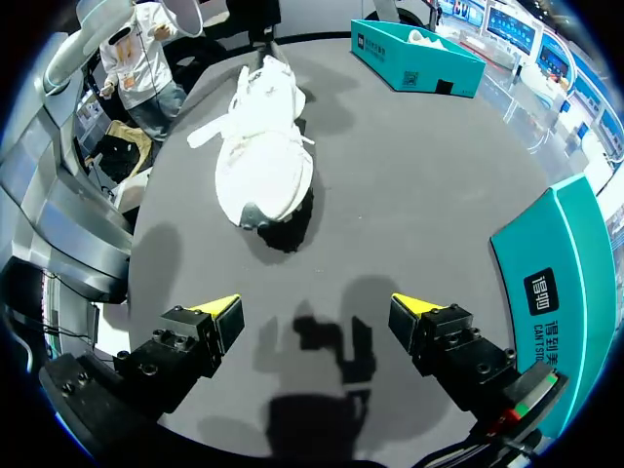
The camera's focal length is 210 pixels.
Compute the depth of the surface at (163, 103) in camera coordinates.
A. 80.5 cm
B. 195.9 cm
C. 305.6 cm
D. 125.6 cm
A
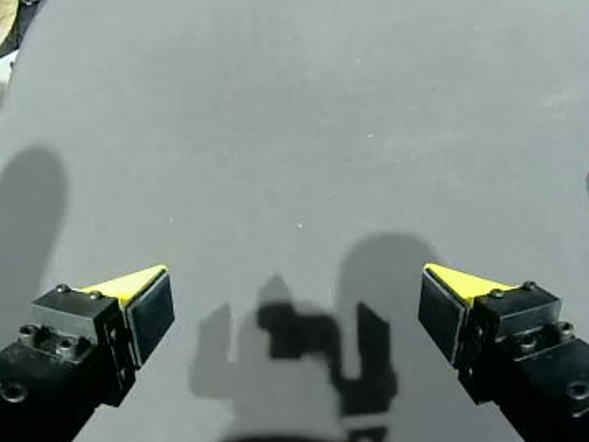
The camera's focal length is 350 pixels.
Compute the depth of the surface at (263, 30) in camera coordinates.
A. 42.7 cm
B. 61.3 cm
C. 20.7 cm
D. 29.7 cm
D
